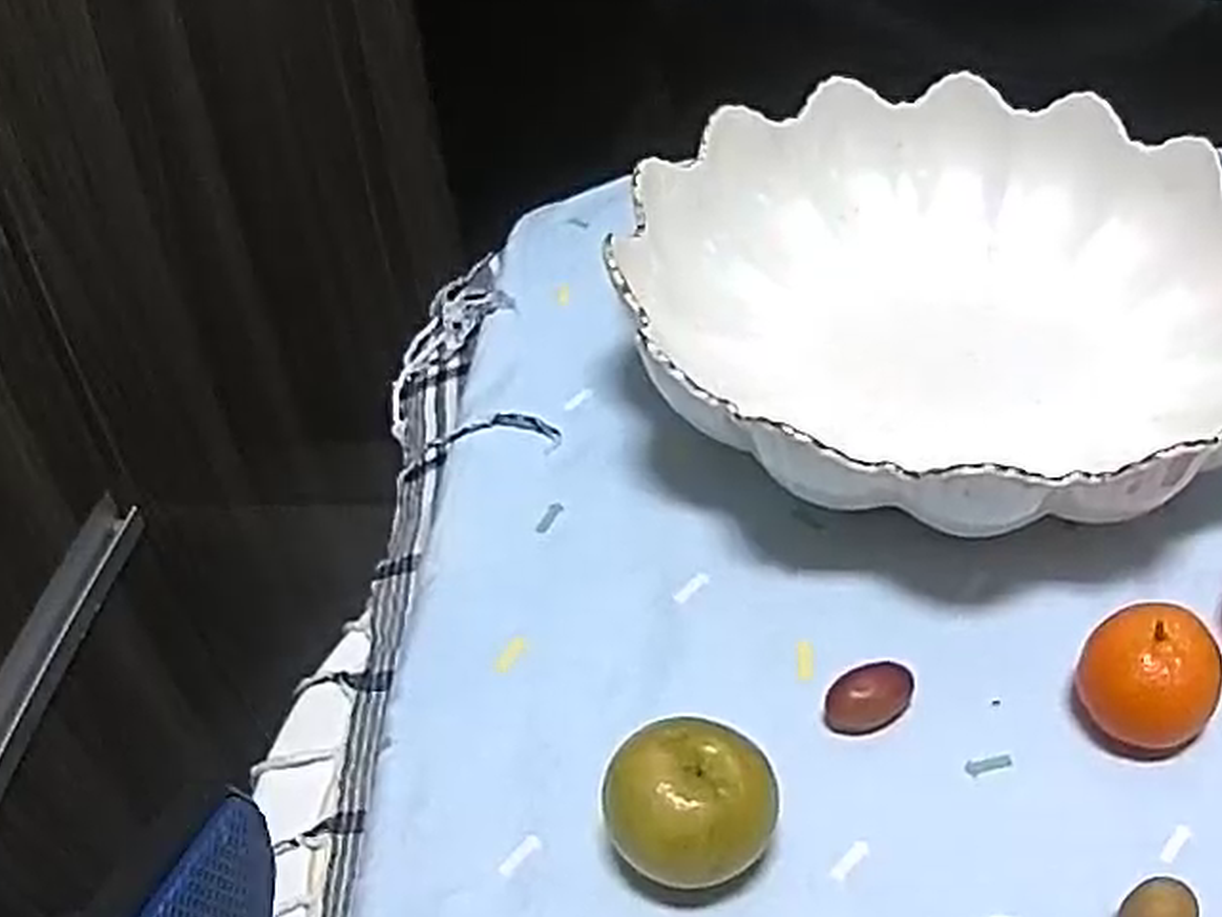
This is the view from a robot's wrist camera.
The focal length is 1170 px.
Across, is the green apple located at 688,793 bigger than 100 millimeters? Write 1 for yes and 0 for no.
=> 0
Nearer to camera: the white scalloped bowl located at 953,310, or the green apple located at 688,793?
=> The green apple
